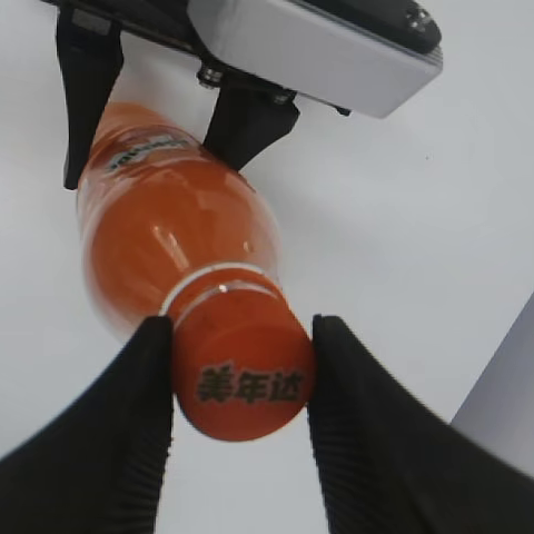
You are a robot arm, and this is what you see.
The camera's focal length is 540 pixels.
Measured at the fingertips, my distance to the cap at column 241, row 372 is 1.7 centimetres.
